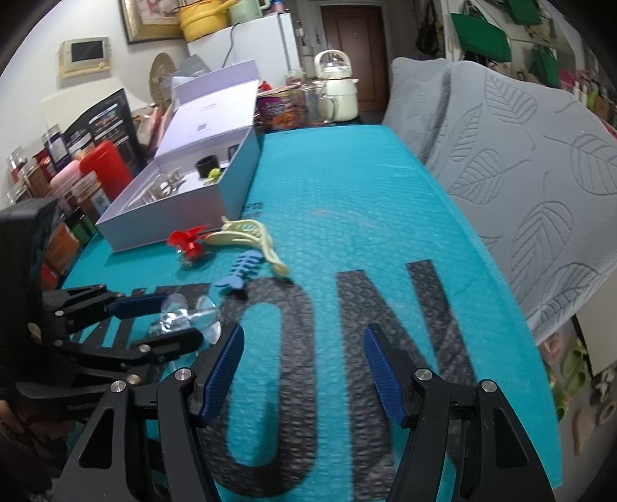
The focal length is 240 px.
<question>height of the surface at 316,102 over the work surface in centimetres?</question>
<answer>It's 6.1 centimeters up.</answer>
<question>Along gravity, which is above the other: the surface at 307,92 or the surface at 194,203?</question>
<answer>It's the surface at 307,92.</answer>
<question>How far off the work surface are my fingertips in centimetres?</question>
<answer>The drop is 3.4 centimeters.</answer>
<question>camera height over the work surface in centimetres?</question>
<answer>It's 15.4 centimeters up.</answer>
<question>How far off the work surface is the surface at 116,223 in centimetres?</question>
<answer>It's 4.9 centimeters up.</answer>
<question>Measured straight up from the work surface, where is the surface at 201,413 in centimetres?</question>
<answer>Its height is 8.2 centimeters.</answer>
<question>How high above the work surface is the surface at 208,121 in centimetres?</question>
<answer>It's 8.4 centimeters up.</answer>
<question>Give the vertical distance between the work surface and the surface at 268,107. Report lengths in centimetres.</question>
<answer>It's 6.1 centimeters up.</answer>
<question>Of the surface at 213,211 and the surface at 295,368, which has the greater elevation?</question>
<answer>The surface at 213,211 is higher.</answer>
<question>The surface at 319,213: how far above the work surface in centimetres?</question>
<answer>Its height is 0.0 centimeters.</answer>
